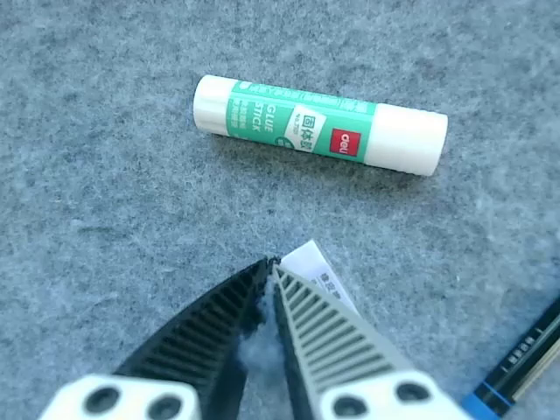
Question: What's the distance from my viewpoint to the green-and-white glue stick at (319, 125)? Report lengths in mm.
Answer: 129 mm

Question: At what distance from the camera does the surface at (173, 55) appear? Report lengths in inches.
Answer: 6.0 in

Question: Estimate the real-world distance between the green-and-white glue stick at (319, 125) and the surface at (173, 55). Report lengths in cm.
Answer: 6.6 cm

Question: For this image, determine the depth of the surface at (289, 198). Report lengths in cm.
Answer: 14.1 cm

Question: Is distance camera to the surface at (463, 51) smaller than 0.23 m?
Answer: yep

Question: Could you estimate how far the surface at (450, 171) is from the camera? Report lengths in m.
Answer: 0.133 m

